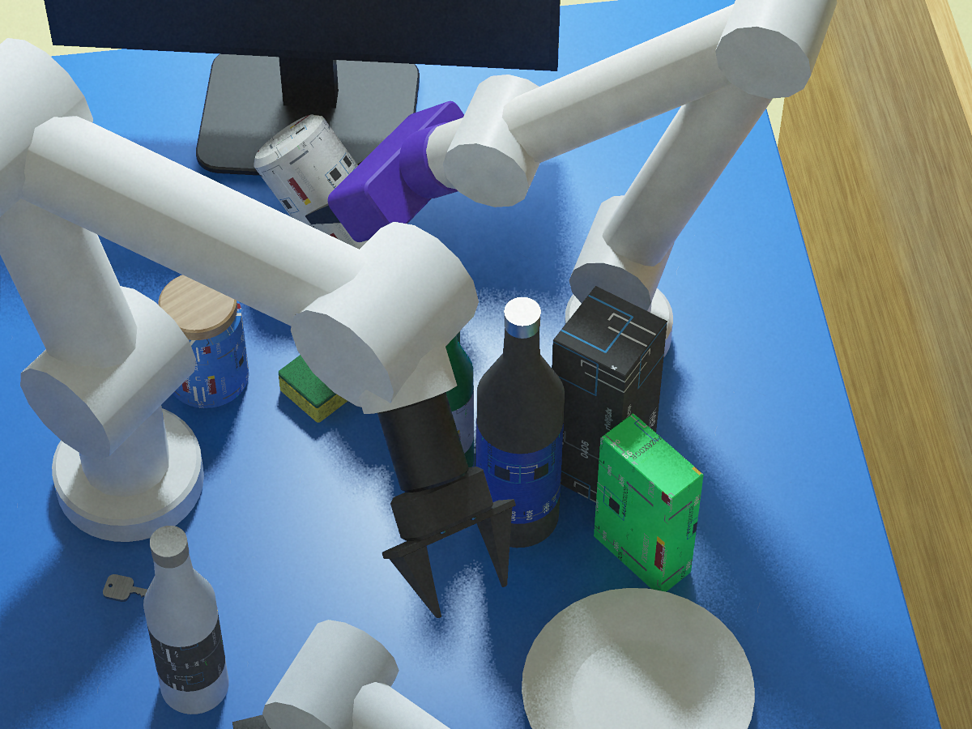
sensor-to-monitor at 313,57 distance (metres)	2.5
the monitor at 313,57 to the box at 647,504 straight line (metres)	0.6
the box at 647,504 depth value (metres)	2.1
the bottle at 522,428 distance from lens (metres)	2.1
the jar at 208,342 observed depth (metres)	2.3
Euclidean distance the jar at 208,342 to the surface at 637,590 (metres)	0.5
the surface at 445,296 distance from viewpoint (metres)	2.0
